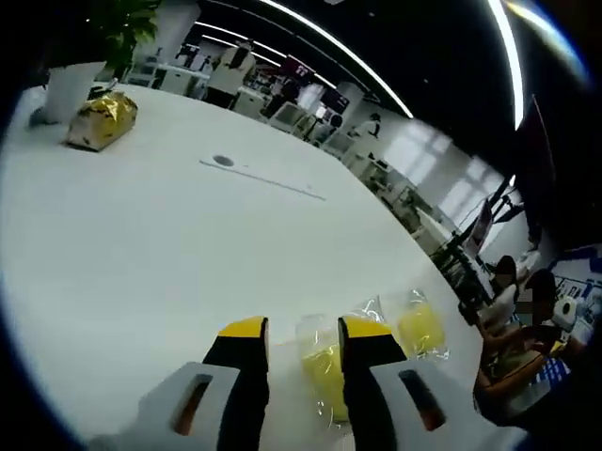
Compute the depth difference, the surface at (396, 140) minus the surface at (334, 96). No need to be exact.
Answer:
It's 182 cm farther away.
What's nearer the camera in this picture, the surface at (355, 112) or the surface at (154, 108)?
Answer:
Pretty sure it's the surface at (154, 108).
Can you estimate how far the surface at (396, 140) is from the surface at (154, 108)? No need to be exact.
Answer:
Roughly 571 cm.
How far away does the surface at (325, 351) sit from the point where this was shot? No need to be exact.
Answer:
Maybe 13 cm.
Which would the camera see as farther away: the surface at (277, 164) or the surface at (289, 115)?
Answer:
the surface at (289, 115)
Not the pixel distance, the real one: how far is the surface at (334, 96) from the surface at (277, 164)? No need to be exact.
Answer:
Around 334 cm, point to point.
